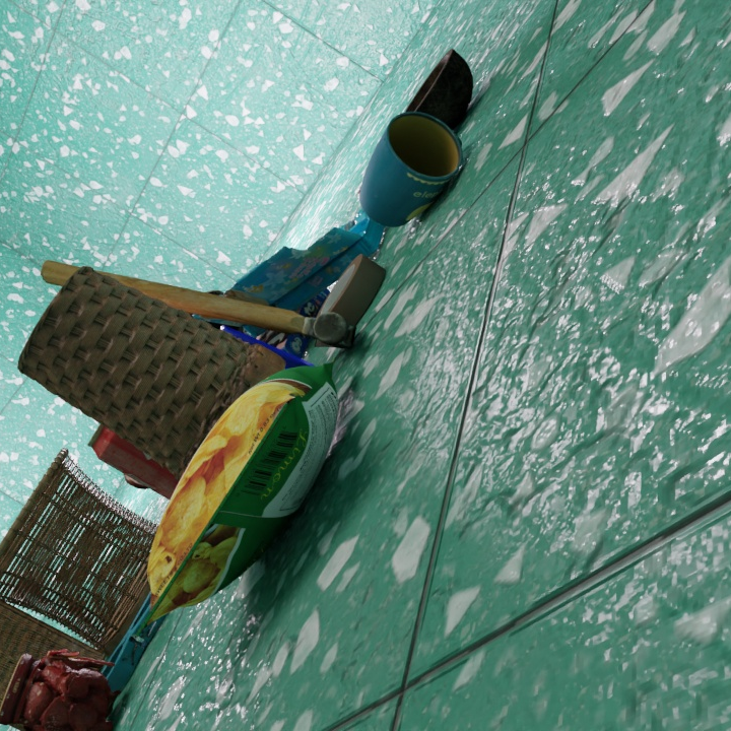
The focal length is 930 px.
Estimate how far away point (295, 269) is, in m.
1.135
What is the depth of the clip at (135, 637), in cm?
103.5
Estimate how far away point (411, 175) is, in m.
0.932
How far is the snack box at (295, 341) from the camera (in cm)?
124.2
